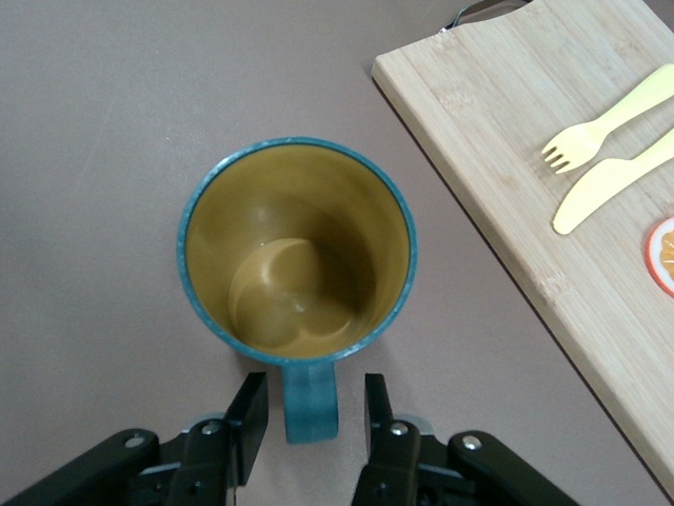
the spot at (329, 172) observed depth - 17 centimeters
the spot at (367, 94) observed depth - 28 centimeters
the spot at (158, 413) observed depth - 20 centimeters
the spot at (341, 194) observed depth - 18 centimeters
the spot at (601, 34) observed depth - 31 centimeters
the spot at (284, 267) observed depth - 23 centimeters
